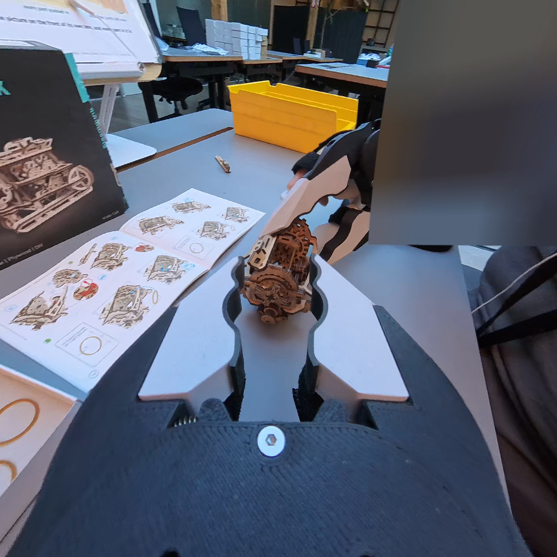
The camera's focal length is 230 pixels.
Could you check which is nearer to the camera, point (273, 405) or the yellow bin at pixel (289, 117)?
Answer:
point (273, 405)
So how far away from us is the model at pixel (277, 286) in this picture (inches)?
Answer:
about 7.2in
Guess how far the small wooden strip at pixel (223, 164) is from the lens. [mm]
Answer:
about 484mm
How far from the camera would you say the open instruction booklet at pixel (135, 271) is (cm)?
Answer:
about 25.5cm
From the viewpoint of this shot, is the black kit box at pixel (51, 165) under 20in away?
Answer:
yes
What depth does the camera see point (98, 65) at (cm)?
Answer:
about 33.8cm
